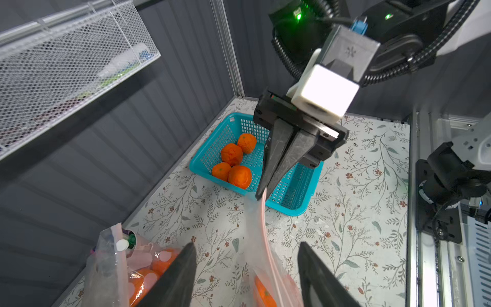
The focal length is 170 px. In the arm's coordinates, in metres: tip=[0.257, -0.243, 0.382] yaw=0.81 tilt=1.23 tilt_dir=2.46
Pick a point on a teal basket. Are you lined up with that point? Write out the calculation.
Teal basket: pixel (289, 199)
Where the gripper would land, going straight down: (284, 306)
Gap right in the image ~ 0.047 m
Gap up in the image ~ 0.219 m
Image right, in the arm's axes = (cos(yaw), sin(yaw)) = (cos(0.81), sin(0.81)) = (0.689, 0.724)
Image up, in the arm's axes = (-sin(yaw), cos(yaw)) = (-0.724, 0.689)
Move = gap right * image right + gap up * image up = 0.047 * (0.689, 0.724) + 0.219 * (-0.724, 0.689) = (-0.126, 0.185) m
Target = tip + move = (0.257, -0.243) + (-0.126, 0.185) = (0.131, -0.058) m
Length of the move = sqrt((-0.126)**2 + 0.185**2) = 0.224 m
Lined up (within 0.02 m)? 0.224 >= 0.02, so no
